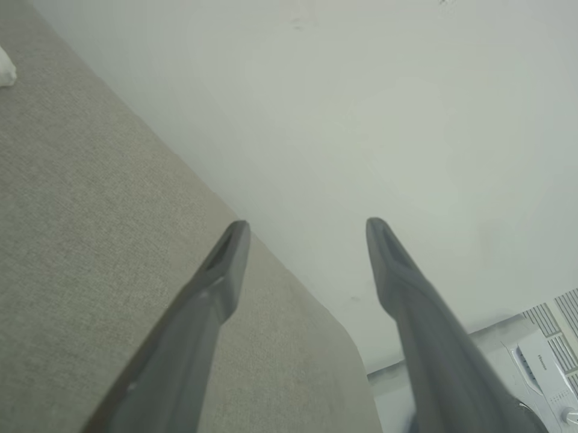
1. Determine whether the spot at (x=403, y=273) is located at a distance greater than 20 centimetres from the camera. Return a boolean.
False
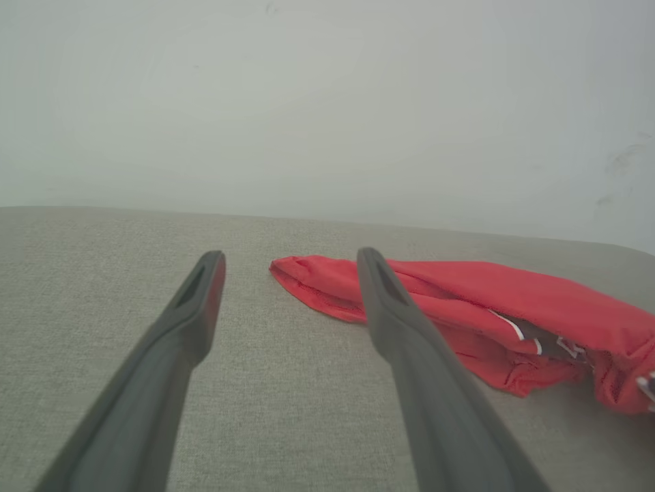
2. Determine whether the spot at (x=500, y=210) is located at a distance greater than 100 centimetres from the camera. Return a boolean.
False
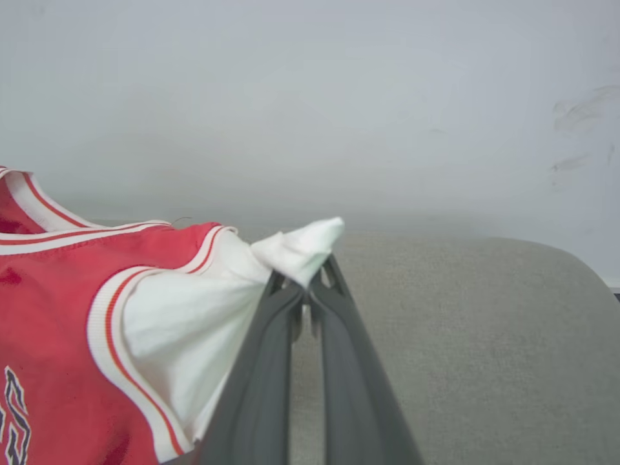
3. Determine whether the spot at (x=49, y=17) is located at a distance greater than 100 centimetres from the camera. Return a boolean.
False
